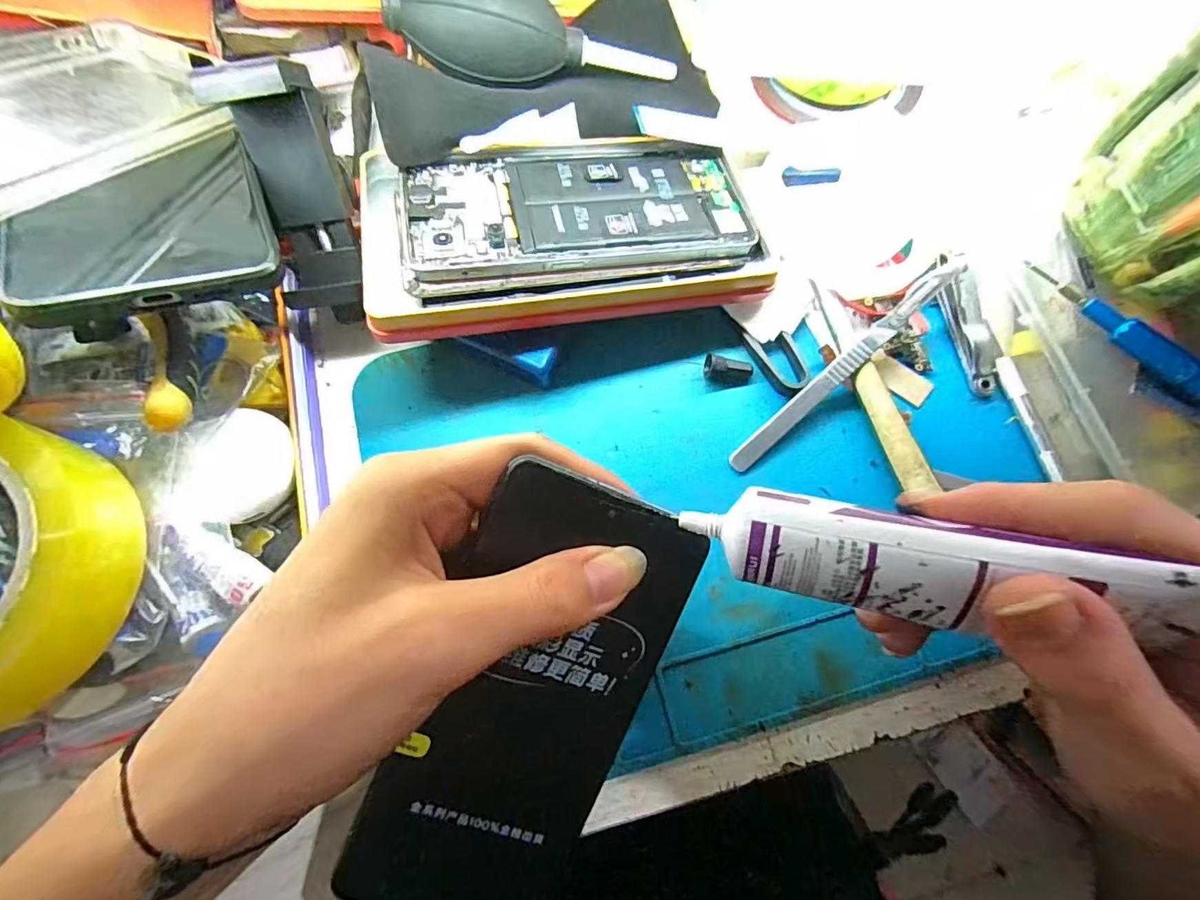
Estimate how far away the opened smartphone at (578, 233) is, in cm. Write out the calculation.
Edges: (400, 233), (743, 198)
Actual size across the line of sight ≈ 15.7 cm
Apparent size = √((743 − 400)² + (233 − 198)²) = 345 px
Focal length ≈ 510 px
Depth = focal length × actual size / apparent size = 510 × 15.7 / 345 = 23.2 cm
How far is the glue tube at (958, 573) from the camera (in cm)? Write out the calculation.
Edges: (680, 528), (1199, 619)
Actual size across the line of sight ≈ 14.4 cm
Apparent size = √((1199 − 680)² + (619 − 528)²) = 527 px
Depth = focal length × actual size / apparent size = 510 × 14.4 / 527 = 13.9 cm
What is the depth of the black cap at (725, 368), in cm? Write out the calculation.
Edges: (703, 364), (751, 378)
Actual size across the line of sight ≈ 2.3 cm
Apparent size = √((751 − 703)² + (378 − 364)²) = 50 px
Depth = focal length × actual size / apparent size = 510 × 2.3 / 50 = 23.5 cm
